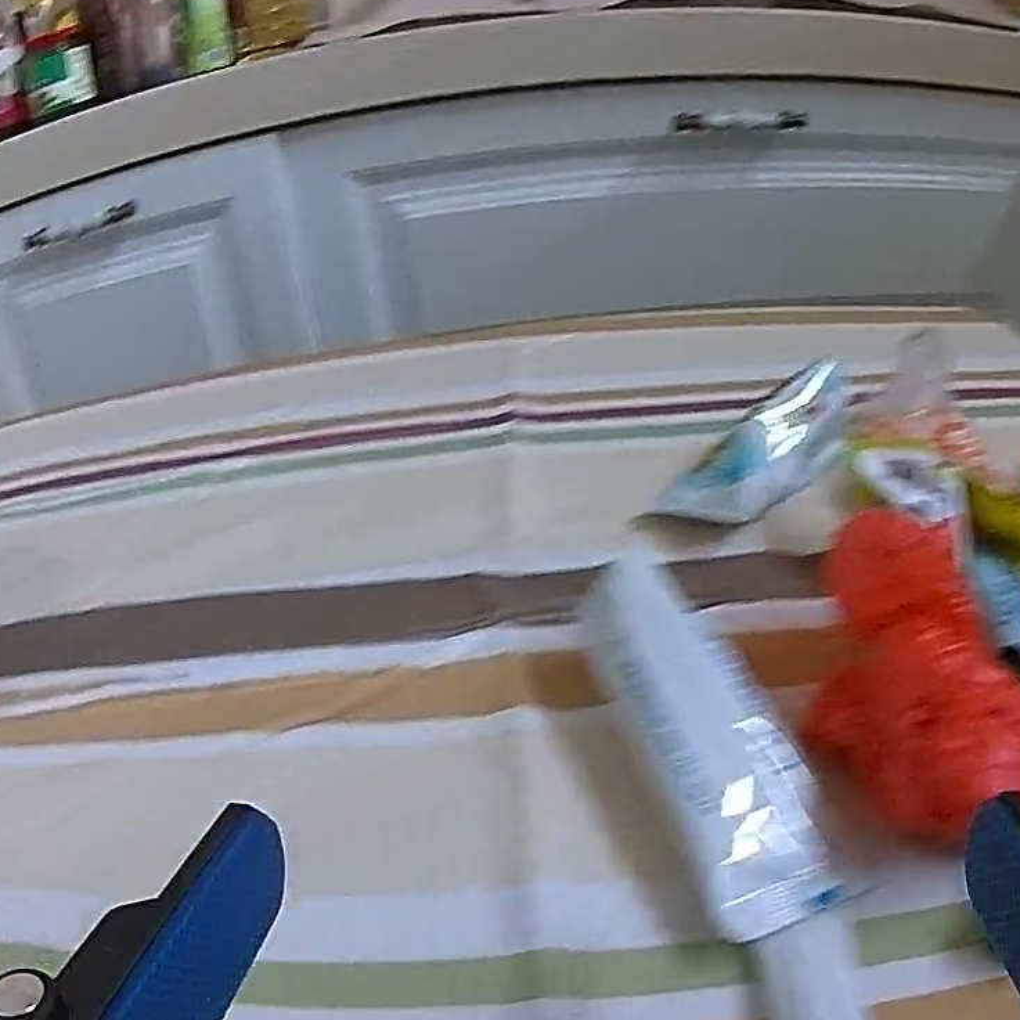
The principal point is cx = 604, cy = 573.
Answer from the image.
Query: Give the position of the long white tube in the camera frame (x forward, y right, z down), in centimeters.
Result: [17.5, 2.4, 5.6]
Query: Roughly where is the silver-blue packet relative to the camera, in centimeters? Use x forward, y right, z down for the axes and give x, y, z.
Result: [29.0, 4.9, -4.1]
